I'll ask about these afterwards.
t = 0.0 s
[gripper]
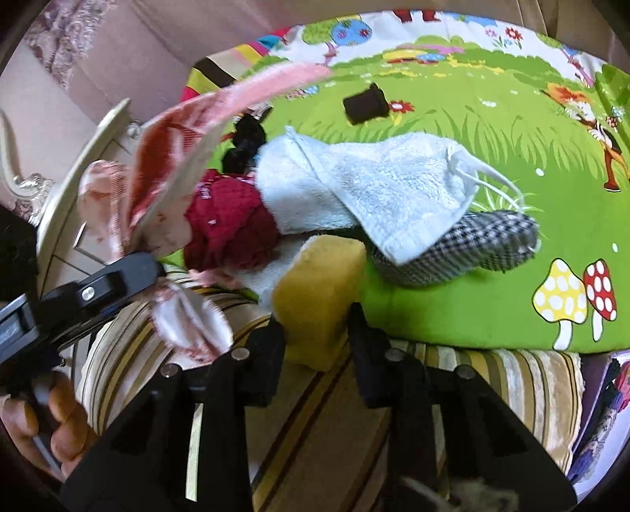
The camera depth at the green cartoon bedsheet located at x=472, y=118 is 214 mm.
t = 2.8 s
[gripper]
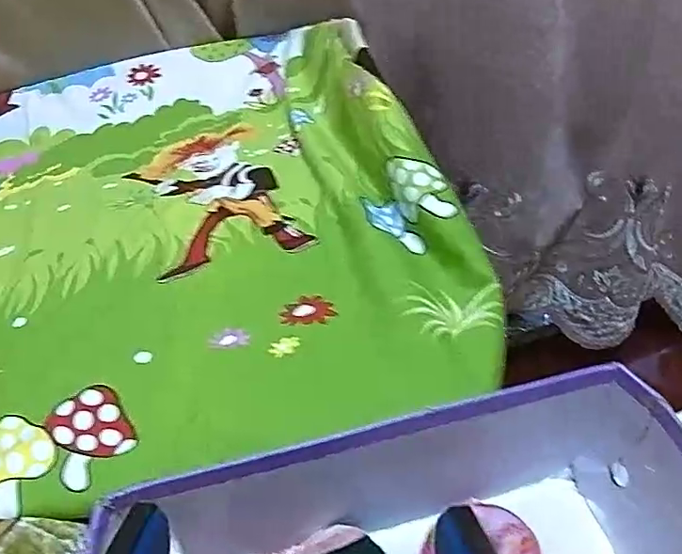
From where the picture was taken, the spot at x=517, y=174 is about 812 mm away.
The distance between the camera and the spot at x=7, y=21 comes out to 599 mm.
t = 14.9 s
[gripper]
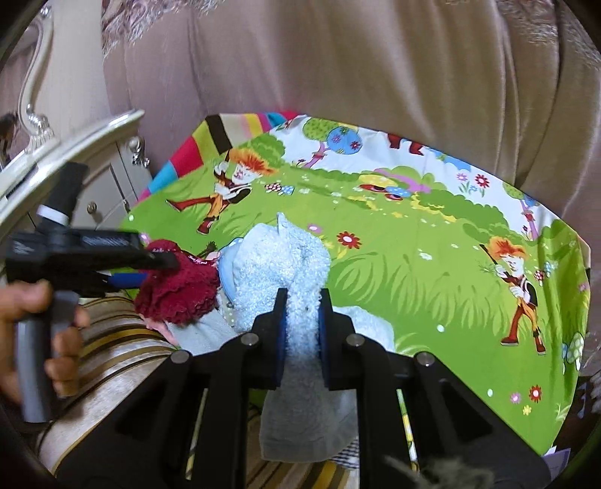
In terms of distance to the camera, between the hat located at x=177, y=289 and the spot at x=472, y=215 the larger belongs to the spot at x=472, y=215.
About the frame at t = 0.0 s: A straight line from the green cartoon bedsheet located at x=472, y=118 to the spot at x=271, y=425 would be 336 mm long.
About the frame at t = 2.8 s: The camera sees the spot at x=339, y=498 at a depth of 308 mm.
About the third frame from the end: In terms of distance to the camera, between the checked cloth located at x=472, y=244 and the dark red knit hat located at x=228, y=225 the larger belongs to the dark red knit hat.
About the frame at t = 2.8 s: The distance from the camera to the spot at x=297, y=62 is 619 mm.
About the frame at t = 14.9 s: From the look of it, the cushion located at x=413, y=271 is 304 mm from the camera.
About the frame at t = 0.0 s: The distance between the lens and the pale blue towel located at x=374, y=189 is 121 mm.
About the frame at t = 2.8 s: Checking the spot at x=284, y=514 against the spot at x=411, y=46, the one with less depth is the spot at x=284, y=514.
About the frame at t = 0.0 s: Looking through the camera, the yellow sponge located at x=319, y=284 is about 90 mm away.
